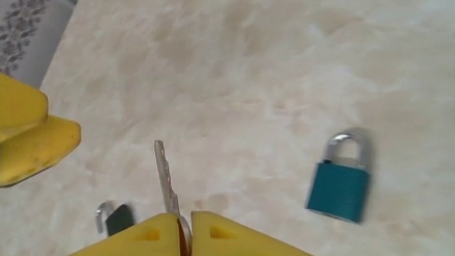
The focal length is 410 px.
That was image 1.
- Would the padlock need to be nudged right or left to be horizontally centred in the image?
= left
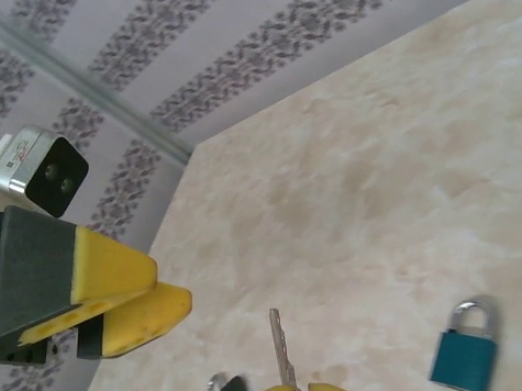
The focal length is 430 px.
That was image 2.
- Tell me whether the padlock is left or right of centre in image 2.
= right
